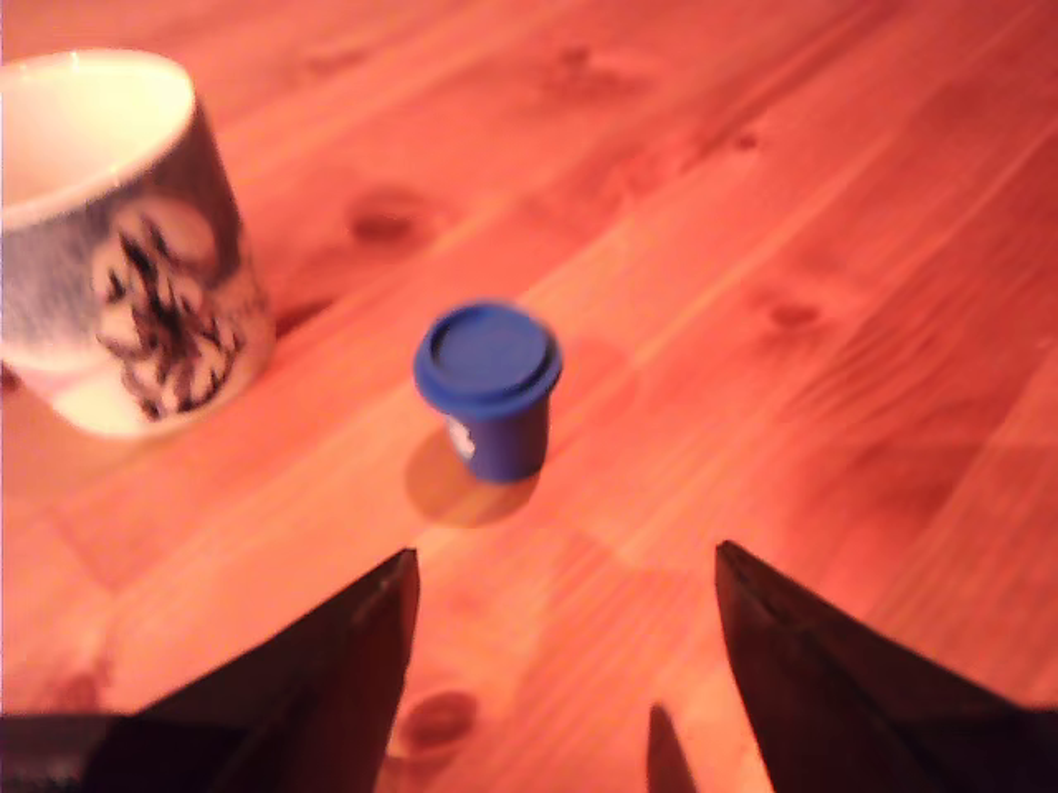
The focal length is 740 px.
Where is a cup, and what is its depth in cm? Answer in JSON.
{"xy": [486, 359], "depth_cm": 17.6}
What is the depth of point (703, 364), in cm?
22.4
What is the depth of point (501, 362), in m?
0.17
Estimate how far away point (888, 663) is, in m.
0.09
